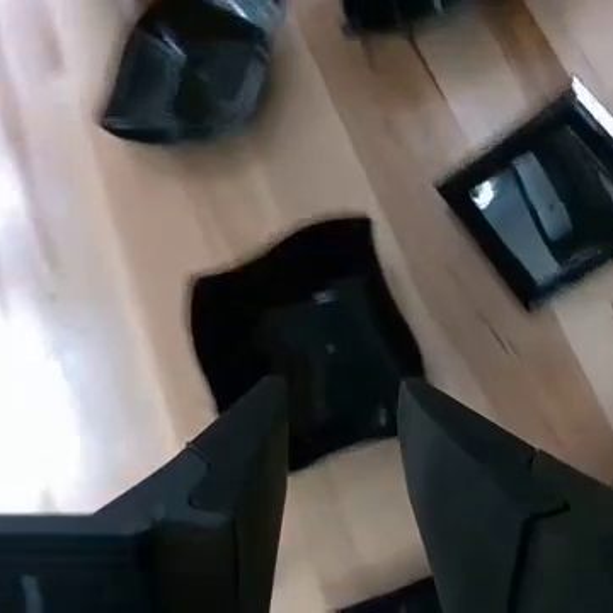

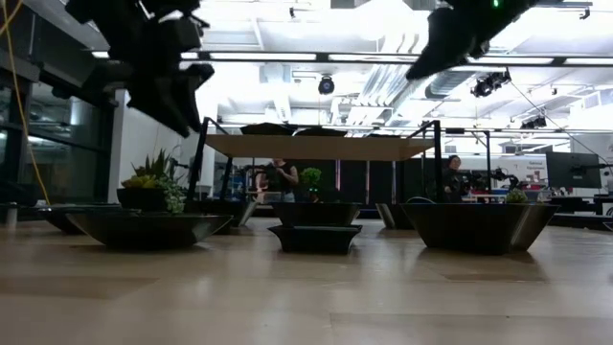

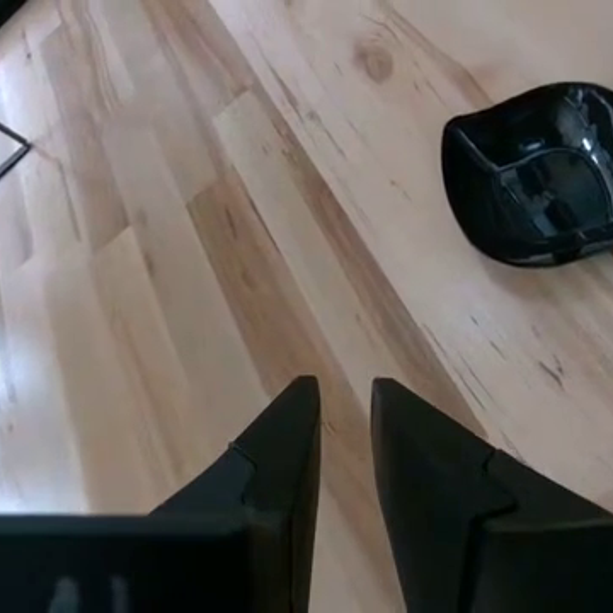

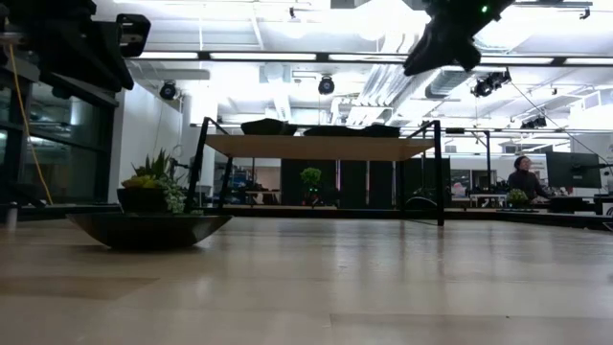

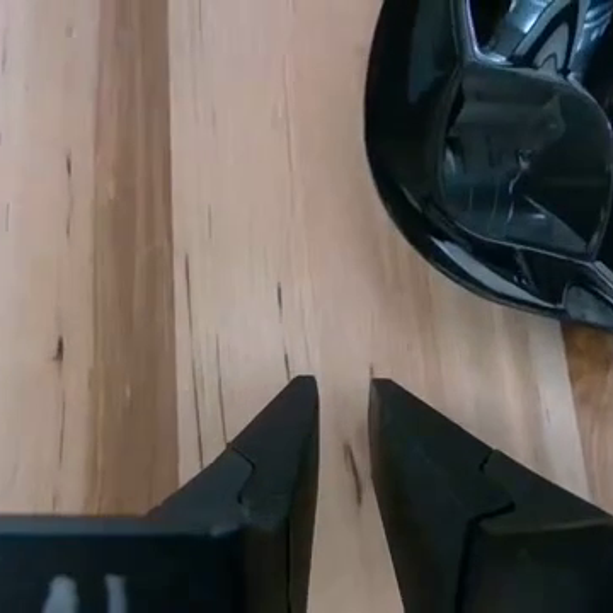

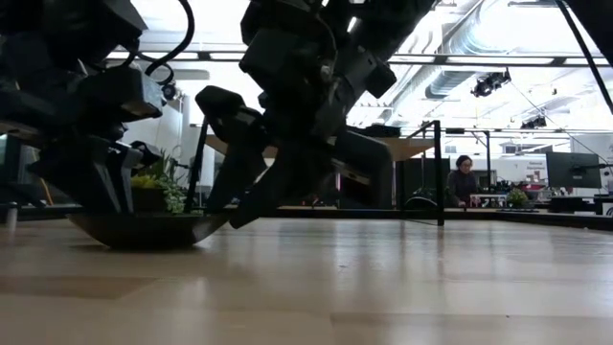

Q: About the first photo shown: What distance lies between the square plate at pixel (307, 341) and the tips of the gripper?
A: roughly 12.9 centimeters
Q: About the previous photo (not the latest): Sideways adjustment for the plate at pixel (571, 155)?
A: Should be 4.8 centimeters right.
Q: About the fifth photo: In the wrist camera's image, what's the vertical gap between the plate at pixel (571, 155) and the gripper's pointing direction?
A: Around 4.6 centimeters up, I think.
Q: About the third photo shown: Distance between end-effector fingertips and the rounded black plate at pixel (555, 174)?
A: Roughly 18.8 centimeters.
